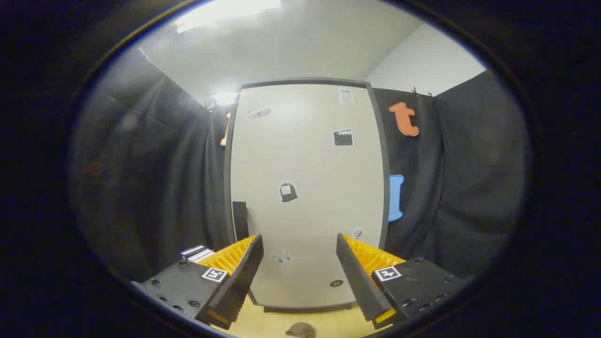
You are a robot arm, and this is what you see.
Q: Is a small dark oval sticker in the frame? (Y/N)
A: Y.
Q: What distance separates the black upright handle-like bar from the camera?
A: About 0.281 m.
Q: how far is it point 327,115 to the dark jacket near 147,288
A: I can't see the dark jacket here.
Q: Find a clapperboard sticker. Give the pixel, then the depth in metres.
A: 343,137, 0.314 m
